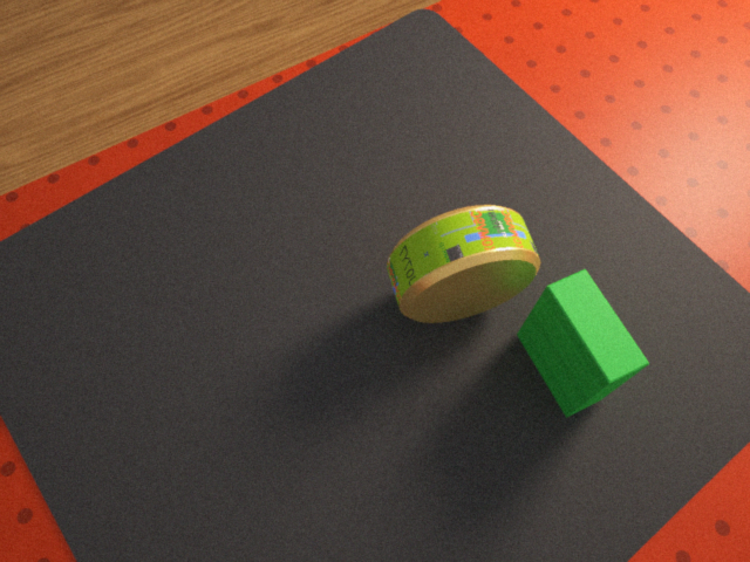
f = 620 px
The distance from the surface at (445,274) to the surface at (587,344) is 7.9 centimeters.
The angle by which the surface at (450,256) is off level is 21 deg.
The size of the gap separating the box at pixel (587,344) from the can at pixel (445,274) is 1.6 centimeters.
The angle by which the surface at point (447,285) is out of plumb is 0 deg.
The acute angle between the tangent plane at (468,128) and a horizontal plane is 0 deg.
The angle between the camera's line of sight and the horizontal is 65 deg.
